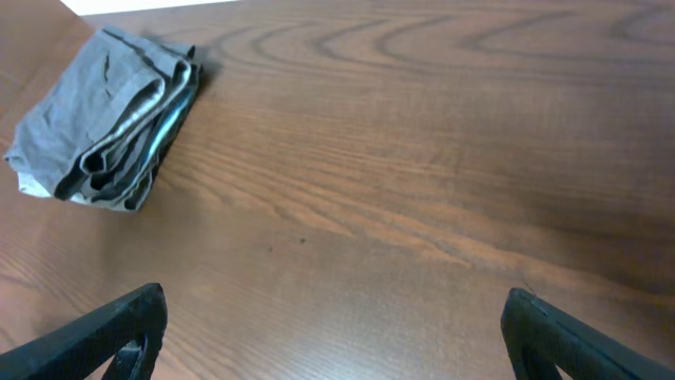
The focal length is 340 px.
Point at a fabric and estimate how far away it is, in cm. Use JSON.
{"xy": [95, 135], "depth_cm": 44.3}
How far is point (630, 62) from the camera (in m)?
0.308
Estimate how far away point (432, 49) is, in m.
0.394
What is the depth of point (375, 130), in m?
0.377
